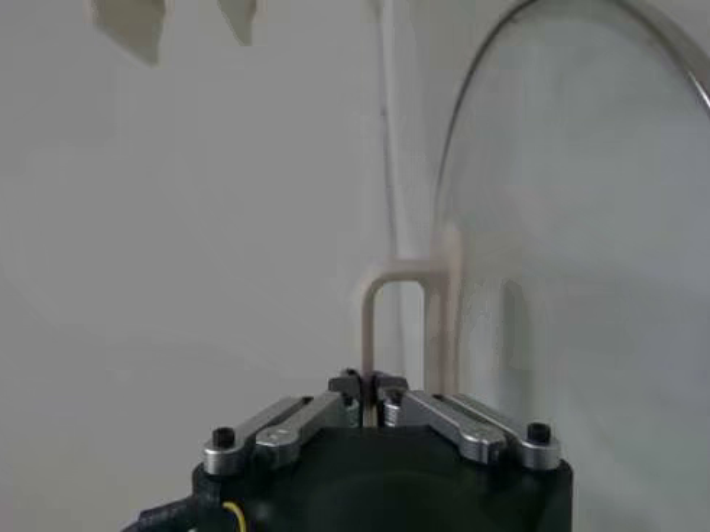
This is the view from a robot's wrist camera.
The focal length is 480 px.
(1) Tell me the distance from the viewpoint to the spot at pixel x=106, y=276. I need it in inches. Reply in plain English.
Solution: In this image, the depth of the spot at pixel x=106, y=276 is roughly 22.3 in.
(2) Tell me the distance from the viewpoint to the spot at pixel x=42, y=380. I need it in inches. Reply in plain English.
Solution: In this image, the depth of the spot at pixel x=42, y=380 is roughly 22.7 in.
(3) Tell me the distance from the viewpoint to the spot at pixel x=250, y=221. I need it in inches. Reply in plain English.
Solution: In this image, the depth of the spot at pixel x=250, y=221 is roughly 22.5 in.
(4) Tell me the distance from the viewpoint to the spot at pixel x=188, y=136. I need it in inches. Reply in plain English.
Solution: In this image, the depth of the spot at pixel x=188, y=136 is roughly 21.8 in.
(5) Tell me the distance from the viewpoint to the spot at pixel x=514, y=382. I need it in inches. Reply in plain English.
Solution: In this image, the depth of the spot at pixel x=514, y=382 is roughly 9.6 in.
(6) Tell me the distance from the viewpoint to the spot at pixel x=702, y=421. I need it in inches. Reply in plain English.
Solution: In this image, the depth of the spot at pixel x=702, y=421 is roughly 4.9 in.
